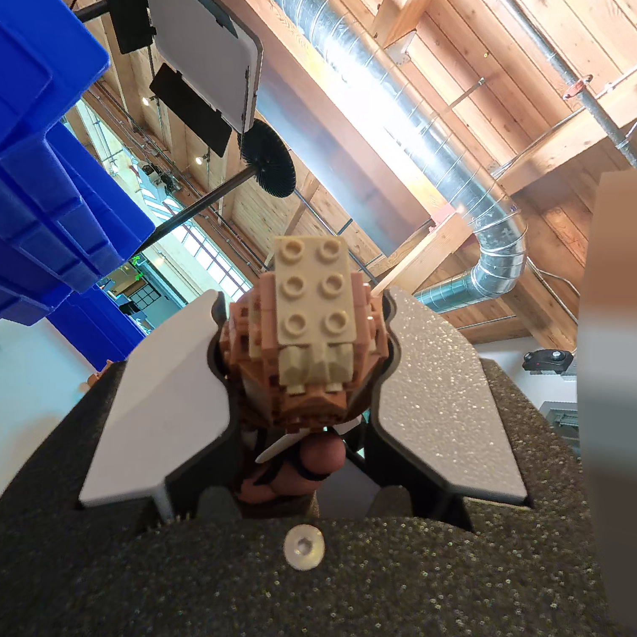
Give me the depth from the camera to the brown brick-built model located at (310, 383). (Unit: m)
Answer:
It's 0.087 meters away.
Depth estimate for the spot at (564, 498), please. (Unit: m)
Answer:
0.061 meters.
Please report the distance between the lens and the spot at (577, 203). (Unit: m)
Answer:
Roughly 2.338 meters.
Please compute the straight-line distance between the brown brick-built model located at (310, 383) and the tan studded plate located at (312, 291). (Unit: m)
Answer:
Just about 0.023 meters.
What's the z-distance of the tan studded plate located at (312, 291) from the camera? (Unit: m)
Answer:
Looks like 0.085 meters.
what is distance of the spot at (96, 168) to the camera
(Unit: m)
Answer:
It's about 0.351 meters away.
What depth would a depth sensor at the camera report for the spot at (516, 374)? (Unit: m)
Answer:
About 2.758 meters from the camera.
